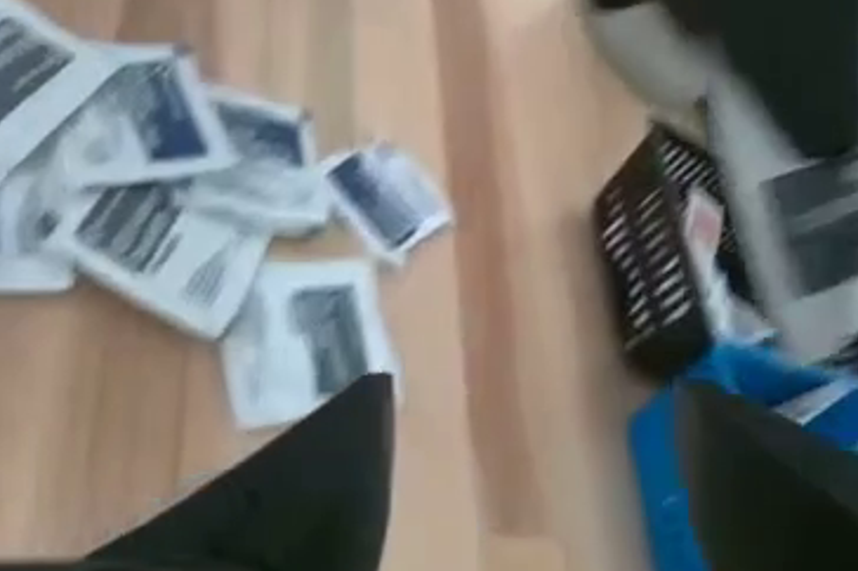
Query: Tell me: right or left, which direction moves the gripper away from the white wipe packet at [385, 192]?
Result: right
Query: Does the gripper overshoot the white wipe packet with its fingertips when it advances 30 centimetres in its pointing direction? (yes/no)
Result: yes
